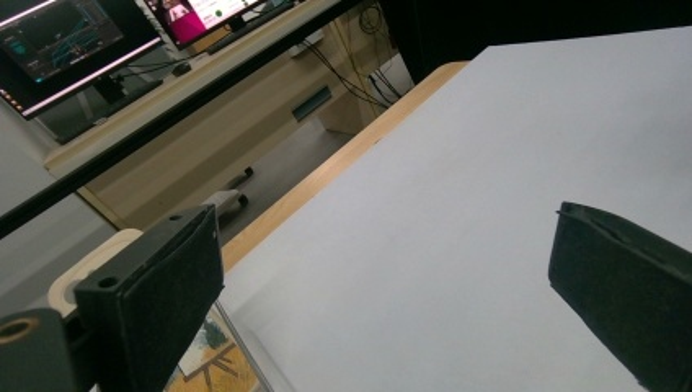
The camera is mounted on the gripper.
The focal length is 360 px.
Measure how much further back the spot at pixel <227, 236> is relative to the spot at pixel <661, 123>. Tell me briefly. Answer: 150.8 centimetres, approximately.
Please report the distance between the lens and the spot at pixel <439, 74>. Answer in a sentence. Answer: The depth is 64.8 centimetres.
Measure the spot at pixel <121, 178> to the spot at pixel <439, 74>, straight line. Answer in a sentence. Answer: I'd say 114.3 centimetres.
What distance is the spot at pixel <4, 133> from the camera at? Answer in a sentence. Answer: The spot at pixel <4, 133> sits about 102.3 centimetres away.
I want to know how far the spot at pixel <227, 236> is from the spot at pixel <100, 368>. Tell me briefly. Answer: About 185.4 centimetres apart.
Figure out whether the spot at pixel <477, 67> or the spot at pixel <121, 178> is nearer the camera. Tell me briefly. Answer: Closer: the spot at pixel <477, 67>
